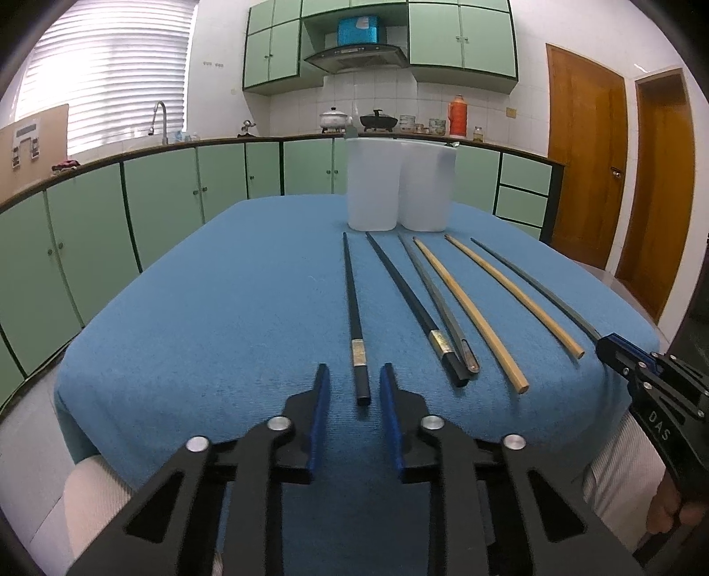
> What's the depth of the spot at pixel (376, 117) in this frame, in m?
1.681 m from the camera.
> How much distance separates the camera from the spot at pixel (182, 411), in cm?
I'd estimate 10.5 cm.
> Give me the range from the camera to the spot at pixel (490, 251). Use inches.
That's 11.8 in.
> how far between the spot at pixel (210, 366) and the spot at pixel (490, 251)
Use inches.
My estimate is 12.3 in.
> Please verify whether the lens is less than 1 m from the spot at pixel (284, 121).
no
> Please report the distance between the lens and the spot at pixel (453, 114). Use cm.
Maybe 141.0 cm.
